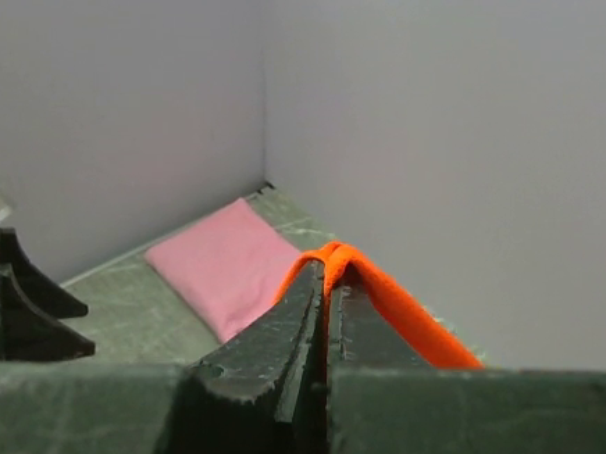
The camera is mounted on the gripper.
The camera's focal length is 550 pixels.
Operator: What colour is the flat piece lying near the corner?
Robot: The flat piece near the corner is pink.
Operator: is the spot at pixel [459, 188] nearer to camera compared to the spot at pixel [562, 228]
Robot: No.
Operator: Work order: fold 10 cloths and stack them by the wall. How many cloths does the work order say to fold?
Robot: The work order says to fold 10 cloths.
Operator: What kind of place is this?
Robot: A corner between plain pale walls
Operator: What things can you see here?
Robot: Two pieces of fabric and dark gripper parts
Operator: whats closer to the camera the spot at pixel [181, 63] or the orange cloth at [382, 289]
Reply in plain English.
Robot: Between the spot at pixel [181, 63] and the orange cloth at [382, 289], the one that comes first in depth is the orange cloth at [382, 289].
